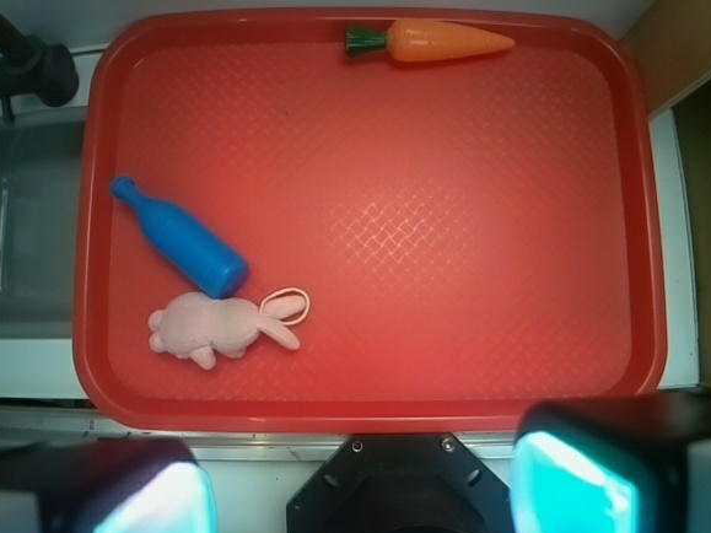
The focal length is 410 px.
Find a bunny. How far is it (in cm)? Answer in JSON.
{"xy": [219, 324], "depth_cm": 24.8}
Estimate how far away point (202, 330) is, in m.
0.25
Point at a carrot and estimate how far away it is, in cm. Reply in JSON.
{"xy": [434, 41], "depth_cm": 28.1}
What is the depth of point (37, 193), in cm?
28.8
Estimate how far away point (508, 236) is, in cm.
28.3
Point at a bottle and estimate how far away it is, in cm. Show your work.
Pixel: (182, 241)
Endpoints: (160, 253), (192, 216)
Apparent span = sqrt((192 - 160)**2 + (253 - 216)**2) = 49 px
True span ~ 3.2 cm
Distance = focal length * true span / apparent span = 410 * 3.2 / 49 = 26.8 cm
